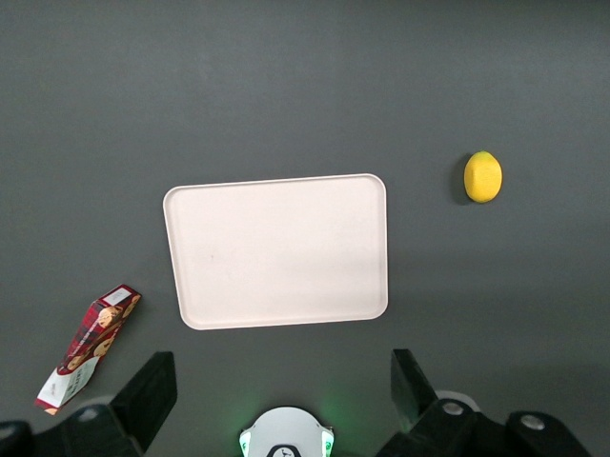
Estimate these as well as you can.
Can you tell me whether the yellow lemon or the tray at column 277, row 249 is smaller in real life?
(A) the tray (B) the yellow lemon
(B)
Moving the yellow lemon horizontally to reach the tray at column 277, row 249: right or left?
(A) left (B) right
(A)
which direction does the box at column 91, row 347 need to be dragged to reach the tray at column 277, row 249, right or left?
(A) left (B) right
(B)
